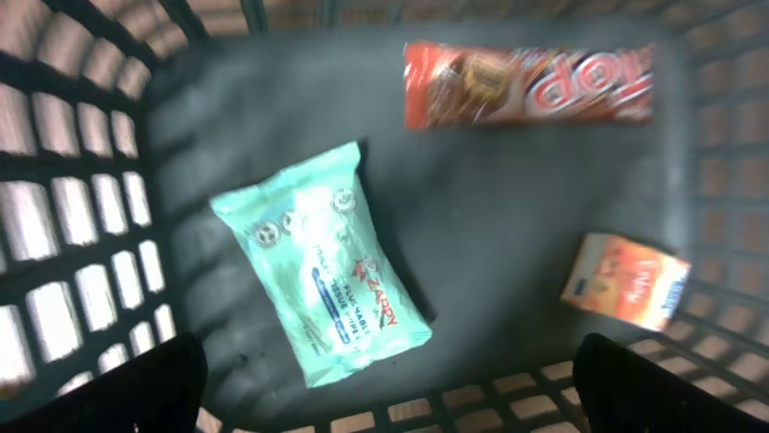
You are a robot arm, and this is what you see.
**Question:** Looking down the gripper's axis, how far ahead of the tips is the basket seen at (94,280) (millimeters)?
**Answer:** Looks like 60 mm.

**Question:** Verify: TCP axis passes within 50 mm of the basket. Return a boolean.
**Answer:** false

**Question:** gripper has to go left to reach the teal packet seen at (297,218)? Return a boolean.
**Answer:** true

**Question:** Fingertips to the small orange packet seen at (626,284), what's the distance (millimeters)?
**Answer:** Looks like 227 mm.

**Question:** Along the approach direction, how far must the gripper still advance to reach the teal packet seen at (297,218) (millimeters)?
**Answer:** Still 121 mm.

